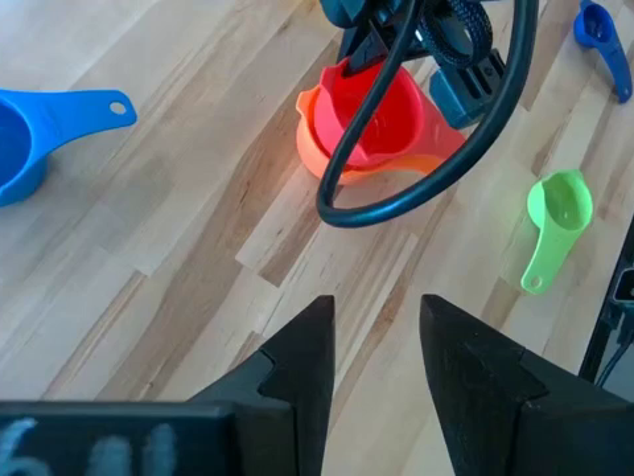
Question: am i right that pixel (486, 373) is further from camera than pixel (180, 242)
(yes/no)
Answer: No.

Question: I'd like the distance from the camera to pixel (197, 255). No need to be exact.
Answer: Its depth is about 35 cm.

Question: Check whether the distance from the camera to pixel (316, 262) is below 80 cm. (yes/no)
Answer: Yes.

